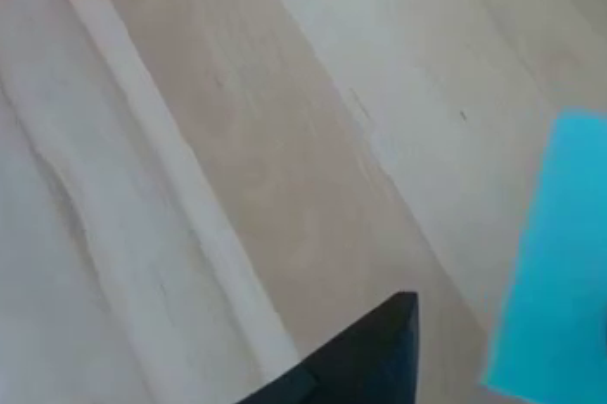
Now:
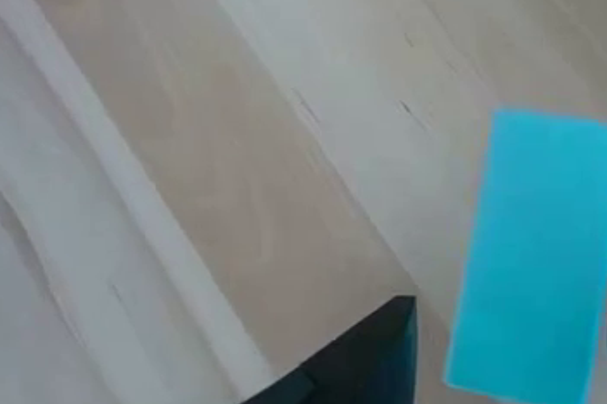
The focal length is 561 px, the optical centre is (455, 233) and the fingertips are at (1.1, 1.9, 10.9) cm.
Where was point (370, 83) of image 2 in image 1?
[428, 87]
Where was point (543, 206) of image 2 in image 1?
[600, 214]
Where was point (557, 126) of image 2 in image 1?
out of view
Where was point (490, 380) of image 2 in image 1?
[530, 386]
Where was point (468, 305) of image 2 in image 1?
[511, 309]
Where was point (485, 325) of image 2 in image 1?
[525, 329]
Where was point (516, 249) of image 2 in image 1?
[567, 255]
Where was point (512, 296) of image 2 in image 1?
[560, 302]
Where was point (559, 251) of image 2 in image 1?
out of view
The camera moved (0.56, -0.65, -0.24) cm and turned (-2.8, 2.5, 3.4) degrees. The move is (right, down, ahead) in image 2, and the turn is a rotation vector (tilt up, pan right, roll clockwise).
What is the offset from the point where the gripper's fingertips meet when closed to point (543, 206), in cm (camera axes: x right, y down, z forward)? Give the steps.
Match in image 1: (600, 214)
Lens distortion: small
Without the rotation = (600, 214) rotated by (2.8, -2.5, -3.4) degrees = (572, 179)
Parallax in x = 572 − 543 = 29 px
Pixels from centre = 572 − 455 = 117 px
Depth = (focal length × move right − pixels from centre × move ahead) ÷ parallax = (561 × 0.56 − 117 × (-0.24)) ÷ 29 = (314.16 − (-28.08)) ÷ 29 = 342.24 ÷ 29 = 11.8 cm
Right of the camera = (x − centre x) × depth ÷ focal length = (543 − 455) × 11.8 ÷ 561 = 1.9 cm
Down from the camera = (y − centre y) × depth ÷ focal length = (206 − 233) × 11.8 ÷ 561 = -0.6 cm
Offset = (right, down, depth) − fingertips = (1.9, -0.6, 11.8) − (1.1, 1.9, 10.9) = (0.8, -2.5, 0.9) cm
Is that point where the fingertips would close? no
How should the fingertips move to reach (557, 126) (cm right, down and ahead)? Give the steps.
Match in image 1: out of view, so can't triangulate
Depth ≈ 12.1 cm
Right of the camera = (x − centre x) × depth ÷ focal length = (557 − 455) × 12.1 ÷ 561 = 2.2 cm
Down from the camera = (y − centre y) × depth ÷ focal length = (126 − 233) × 12.1 ÷ 561 = -2.3 cm
Offset = (right, down, depth) − fingertips = (2.2, -2.3, 12.1) − (1.1, 1.9, 10.9) = (1.1, -4.2, 1.2) cm
Is that point where the fingertips would close? no
